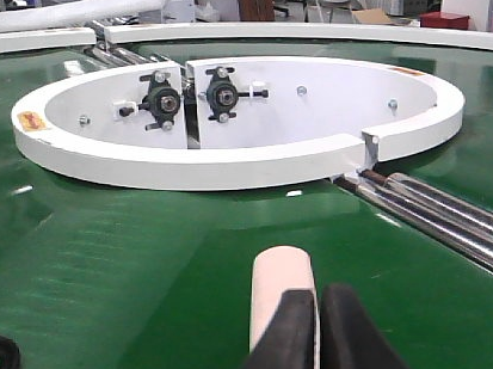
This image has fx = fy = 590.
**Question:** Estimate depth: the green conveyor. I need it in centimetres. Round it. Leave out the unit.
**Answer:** 46

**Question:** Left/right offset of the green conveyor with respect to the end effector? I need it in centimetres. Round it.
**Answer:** left by 15

